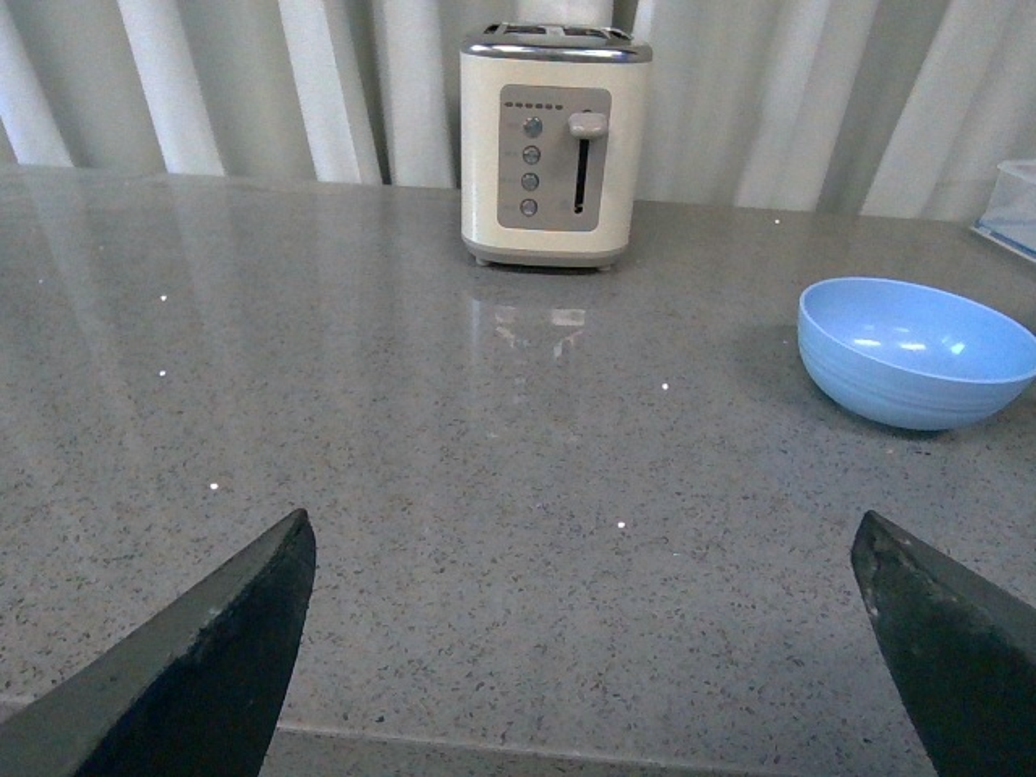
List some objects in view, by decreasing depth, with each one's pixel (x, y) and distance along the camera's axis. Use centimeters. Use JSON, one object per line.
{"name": "white curtain", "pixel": [878, 107], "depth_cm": 73.1}
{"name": "clear plastic container", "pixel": [1009, 220], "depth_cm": 69.6}
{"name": "cream toaster", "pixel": [552, 115], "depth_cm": 49.0}
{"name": "blue bowl", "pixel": [913, 356], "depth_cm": 42.8}

